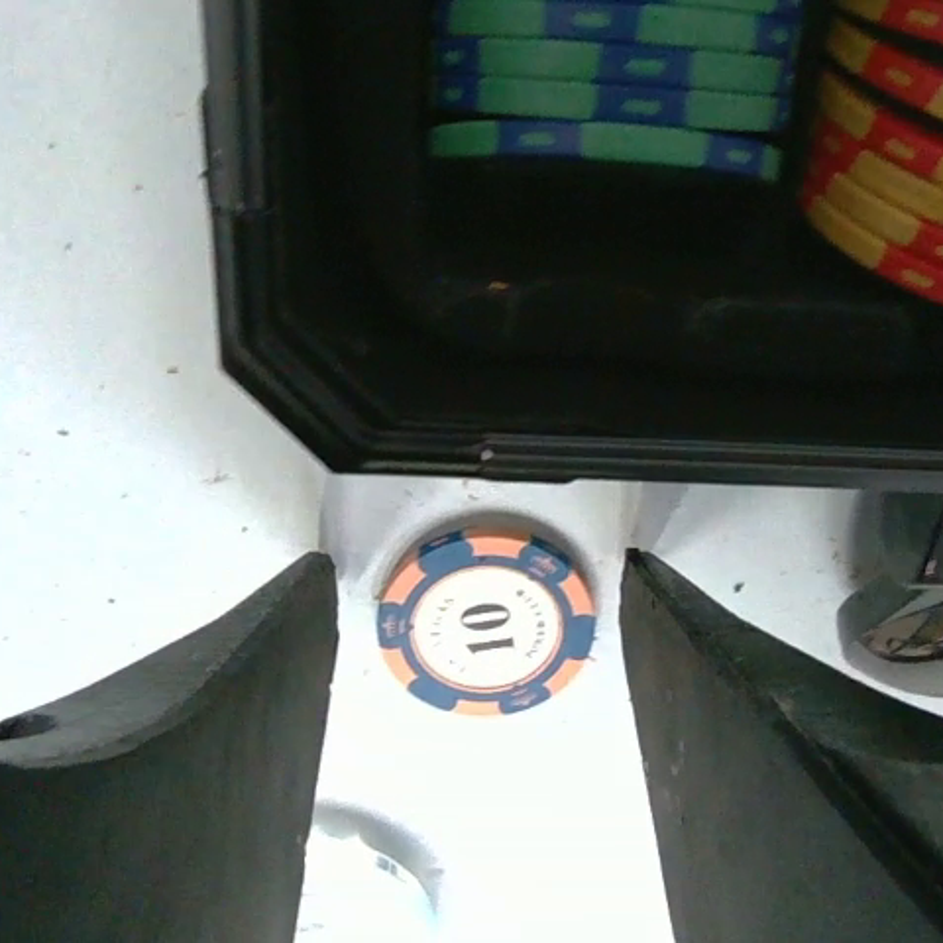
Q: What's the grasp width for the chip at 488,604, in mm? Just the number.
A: 40
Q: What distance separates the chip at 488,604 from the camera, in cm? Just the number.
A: 15.6
